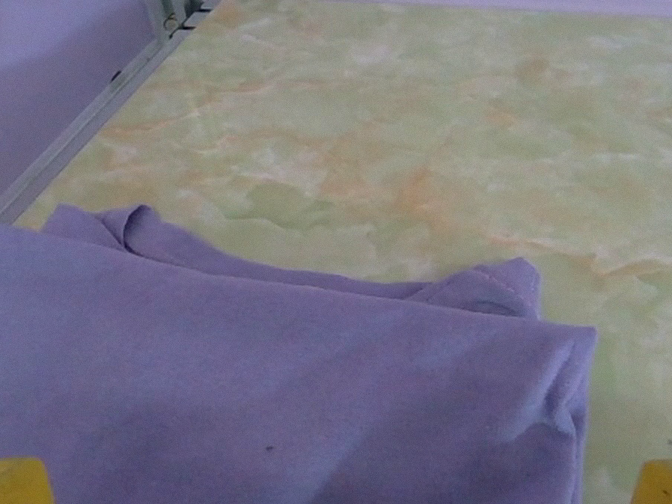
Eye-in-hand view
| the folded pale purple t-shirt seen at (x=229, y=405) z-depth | 0.158 m |
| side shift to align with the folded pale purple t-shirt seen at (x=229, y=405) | 0.030 m left |
